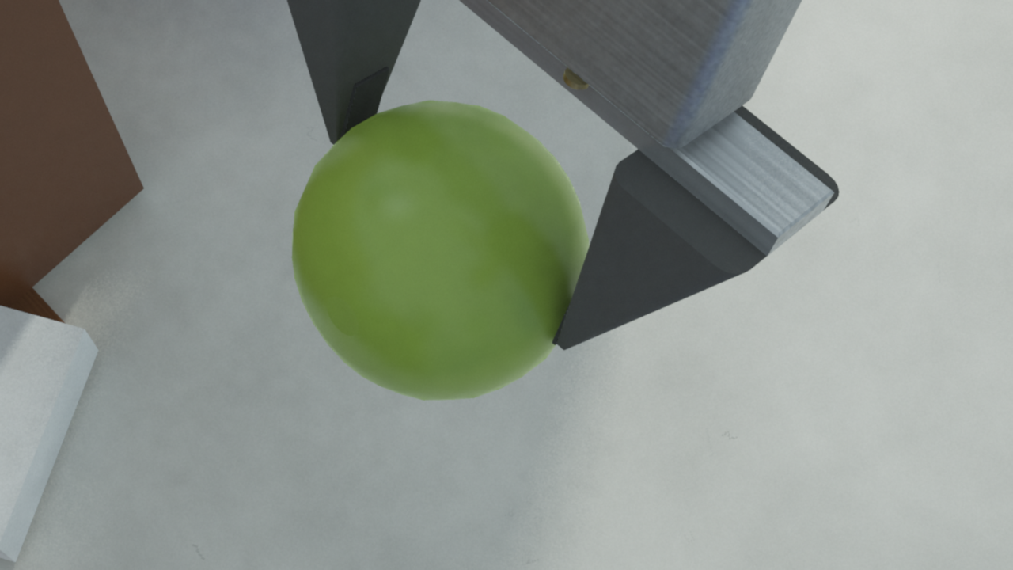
The camera sees the point at (20, 91) at a depth of four hundred sixty-nine millimetres.
Comparing the point at (728, 524) with the point at (470, 364), the nearer to the camera is the point at (470, 364).
Measured in 3D, the distance from the point at (435, 426) to the point at (53, 230) is one hundred thirty-eight millimetres.
Measured from the camera, the point at (435, 426) is five hundred forty-one millimetres away.
Looking through the camera, the point at (729, 285) is about five hundred sixty millimetres away.
The picture puts the point at (564, 555) at a depth of five hundred twenty-seven millimetres.
The distance from the point at (20, 91) to the point at (729, 285) is two hundred thirty-six millimetres.
The distance from the camera to the point at (53, 230) is five hundred thirty-eight millimetres.
